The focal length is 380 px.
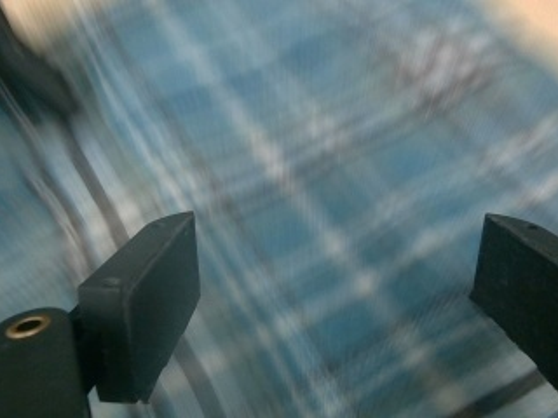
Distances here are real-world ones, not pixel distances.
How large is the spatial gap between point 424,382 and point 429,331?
16 millimetres

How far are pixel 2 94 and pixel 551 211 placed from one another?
0.217m

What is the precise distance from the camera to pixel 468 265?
12.9 centimetres

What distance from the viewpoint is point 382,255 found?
0.131 metres

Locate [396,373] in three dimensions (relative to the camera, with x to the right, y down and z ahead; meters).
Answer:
(0.037, 0.052, 0.117)

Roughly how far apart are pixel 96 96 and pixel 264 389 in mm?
128

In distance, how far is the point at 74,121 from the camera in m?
0.152

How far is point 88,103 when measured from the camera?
15.5 centimetres

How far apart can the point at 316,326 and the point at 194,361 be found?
4.0 cm

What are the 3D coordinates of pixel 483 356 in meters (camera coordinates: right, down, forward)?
(0.066, 0.047, 0.117)

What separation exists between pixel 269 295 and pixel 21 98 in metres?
0.126

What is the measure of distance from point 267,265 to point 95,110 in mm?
93

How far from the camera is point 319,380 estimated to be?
117 millimetres

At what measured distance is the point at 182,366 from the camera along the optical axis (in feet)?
0.391

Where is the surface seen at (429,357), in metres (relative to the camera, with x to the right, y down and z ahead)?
(0.048, 0.048, 0.118)

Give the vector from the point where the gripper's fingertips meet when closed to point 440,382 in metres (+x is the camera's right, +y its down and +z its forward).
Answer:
(0.035, 0.048, 0.004)

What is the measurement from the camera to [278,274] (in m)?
0.129

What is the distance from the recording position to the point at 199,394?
4.60 inches

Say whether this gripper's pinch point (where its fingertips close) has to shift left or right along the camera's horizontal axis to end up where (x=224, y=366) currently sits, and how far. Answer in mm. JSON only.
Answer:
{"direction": "left", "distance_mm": 33}

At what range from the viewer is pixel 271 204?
138 millimetres

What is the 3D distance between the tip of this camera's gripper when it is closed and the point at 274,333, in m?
0.039
